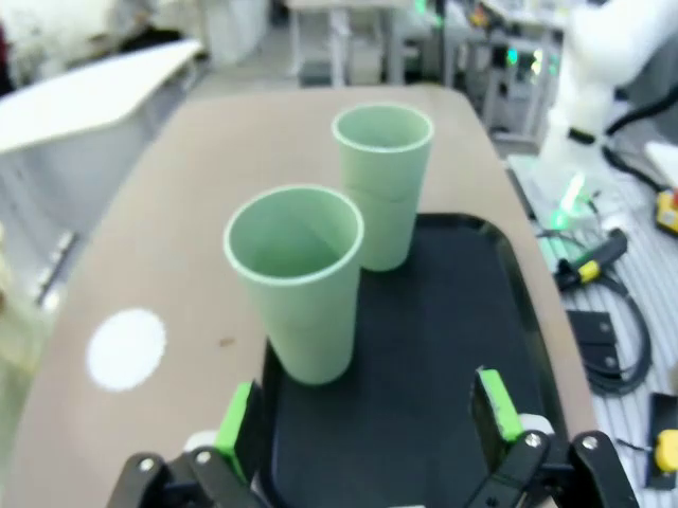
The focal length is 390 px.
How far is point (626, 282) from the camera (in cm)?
56.1
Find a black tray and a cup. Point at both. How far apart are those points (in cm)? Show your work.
Black tray: pixel (379, 438), depth ≈ 29.9 cm
Cup: pixel (292, 242), depth ≈ 29.7 cm
Offset across the image ≈ 17.6 cm
Depth offset = 29.9 - 29.7 = 0.2 cm
Total distance = √(offset across the image² + depth offset²) = √(17.6² + 0.2²) = 17.6 cm
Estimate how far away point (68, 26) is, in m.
3.13
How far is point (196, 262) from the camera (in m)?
0.44
